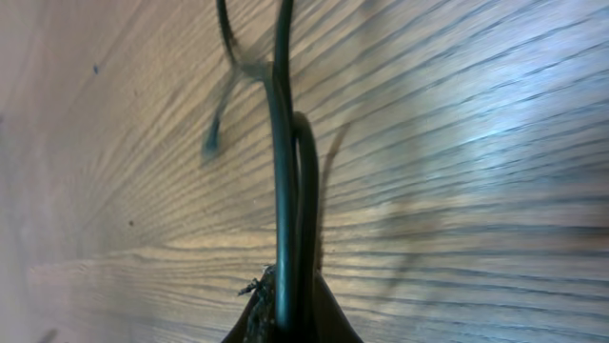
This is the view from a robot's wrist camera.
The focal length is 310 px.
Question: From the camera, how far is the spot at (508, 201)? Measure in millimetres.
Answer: The camera is 113 mm from the spot at (508, 201).

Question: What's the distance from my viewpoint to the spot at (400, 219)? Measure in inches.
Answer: The camera is 5.5 in from the spot at (400, 219).

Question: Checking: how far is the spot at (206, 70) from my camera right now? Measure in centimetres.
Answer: Depth: 22.0 cm.

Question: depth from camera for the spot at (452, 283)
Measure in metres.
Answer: 0.128 m.

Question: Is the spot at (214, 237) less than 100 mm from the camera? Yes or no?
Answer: no

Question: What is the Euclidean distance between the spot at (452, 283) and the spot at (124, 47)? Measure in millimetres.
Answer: Around 338 mm.

